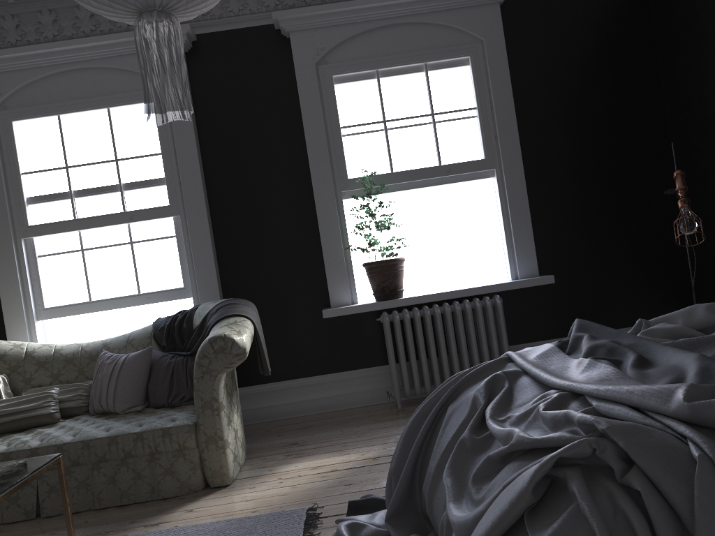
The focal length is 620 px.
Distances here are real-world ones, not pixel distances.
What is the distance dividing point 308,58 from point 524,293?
280 cm

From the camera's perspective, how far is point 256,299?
5.48 m

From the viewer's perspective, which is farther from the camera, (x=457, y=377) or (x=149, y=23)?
(x=457, y=377)

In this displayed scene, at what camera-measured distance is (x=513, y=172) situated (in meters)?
5.40

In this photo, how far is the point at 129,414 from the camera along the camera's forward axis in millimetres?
4249

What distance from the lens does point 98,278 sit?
17.7 feet

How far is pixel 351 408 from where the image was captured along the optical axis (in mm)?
5473

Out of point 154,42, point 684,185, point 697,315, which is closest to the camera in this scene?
point 154,42

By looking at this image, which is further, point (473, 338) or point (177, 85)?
point (473, 338)

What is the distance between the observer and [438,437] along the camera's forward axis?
8.63 ft

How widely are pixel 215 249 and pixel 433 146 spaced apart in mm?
2122

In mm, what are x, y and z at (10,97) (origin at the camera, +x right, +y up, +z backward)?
(-2976, 1569, -5304)

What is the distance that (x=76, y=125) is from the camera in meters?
5.33

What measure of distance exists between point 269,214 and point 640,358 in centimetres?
378

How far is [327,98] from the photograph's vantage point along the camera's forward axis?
537 cm

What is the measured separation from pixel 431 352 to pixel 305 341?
114 cm

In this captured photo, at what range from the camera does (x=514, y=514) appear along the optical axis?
1.57m

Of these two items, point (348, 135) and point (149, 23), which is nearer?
point (149, 23)

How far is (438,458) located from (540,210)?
3.64 metres

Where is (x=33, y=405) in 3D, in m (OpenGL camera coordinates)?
(-2.26, -0.87, -4.31)

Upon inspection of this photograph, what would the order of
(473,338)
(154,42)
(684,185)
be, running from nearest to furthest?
(154,42) → (684,185) → (473,338)

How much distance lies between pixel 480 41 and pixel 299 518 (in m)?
4.25

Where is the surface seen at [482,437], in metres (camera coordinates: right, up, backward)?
(0.43, -0.55, -2.16)
